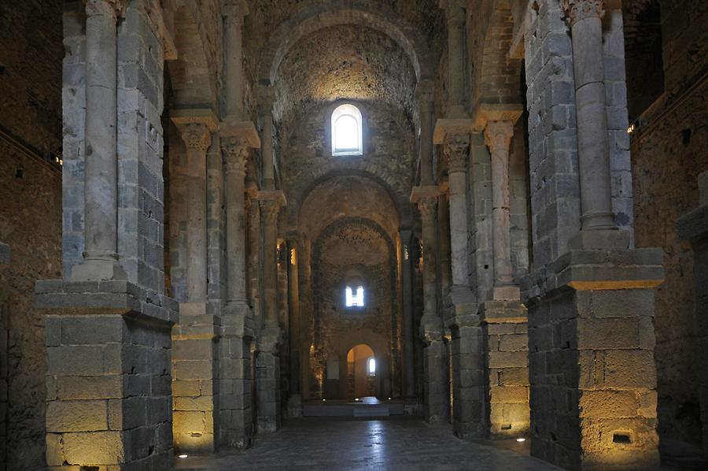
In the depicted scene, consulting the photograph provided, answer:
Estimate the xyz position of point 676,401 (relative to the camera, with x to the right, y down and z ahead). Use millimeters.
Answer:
(5281, 2715, 12617)

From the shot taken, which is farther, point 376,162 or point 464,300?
point 376,162

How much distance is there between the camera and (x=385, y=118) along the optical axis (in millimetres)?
25453

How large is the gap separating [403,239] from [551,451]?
16668 millimetres

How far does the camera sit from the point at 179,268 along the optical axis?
13242 millimetres

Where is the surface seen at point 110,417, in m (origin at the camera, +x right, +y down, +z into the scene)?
(-2.35, 1.75, 7.43)

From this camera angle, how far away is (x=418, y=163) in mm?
21891

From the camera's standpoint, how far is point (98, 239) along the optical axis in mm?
7902

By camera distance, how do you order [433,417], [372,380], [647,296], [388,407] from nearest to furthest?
[647,296], [433,417], [388,407], [372,380]

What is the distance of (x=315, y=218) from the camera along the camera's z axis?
1156 inches

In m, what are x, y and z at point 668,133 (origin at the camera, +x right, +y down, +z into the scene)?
(5.30, -1.72, 12.98)

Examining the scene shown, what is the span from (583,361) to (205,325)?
259 inches

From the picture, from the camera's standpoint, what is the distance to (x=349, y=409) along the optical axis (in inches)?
889

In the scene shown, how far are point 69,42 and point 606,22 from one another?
234 inches

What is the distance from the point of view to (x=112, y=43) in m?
8.20

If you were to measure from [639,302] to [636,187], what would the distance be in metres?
7.32

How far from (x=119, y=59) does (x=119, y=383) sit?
3.48 m

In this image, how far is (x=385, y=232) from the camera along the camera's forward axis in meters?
31.8

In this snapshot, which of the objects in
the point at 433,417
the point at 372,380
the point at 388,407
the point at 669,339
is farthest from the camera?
the point at 372,380

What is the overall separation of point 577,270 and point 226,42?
30.4ft

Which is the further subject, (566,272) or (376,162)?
(376,162)

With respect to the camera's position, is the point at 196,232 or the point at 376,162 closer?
the point at 196,232

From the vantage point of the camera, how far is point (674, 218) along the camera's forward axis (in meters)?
12.8
